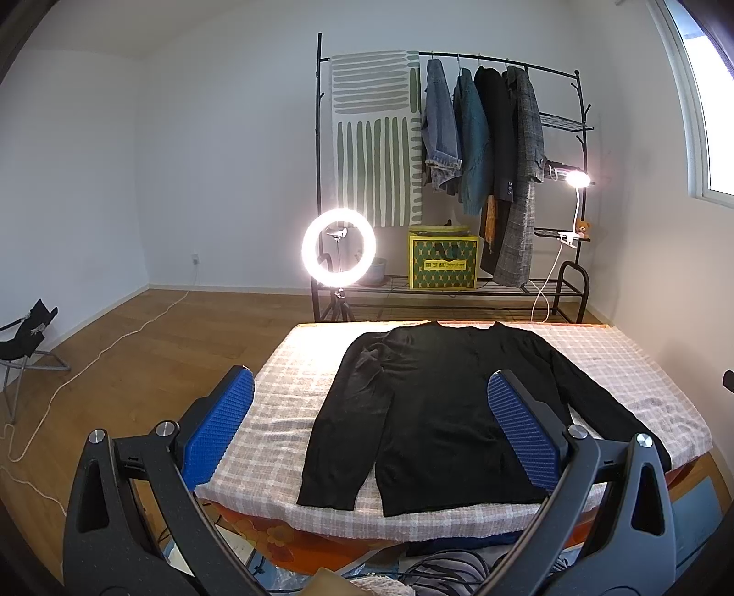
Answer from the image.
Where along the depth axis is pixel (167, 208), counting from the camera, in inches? 79.8
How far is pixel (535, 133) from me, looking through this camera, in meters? 0.914
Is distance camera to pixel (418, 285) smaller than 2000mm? yes
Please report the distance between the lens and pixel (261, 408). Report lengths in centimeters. 55.4
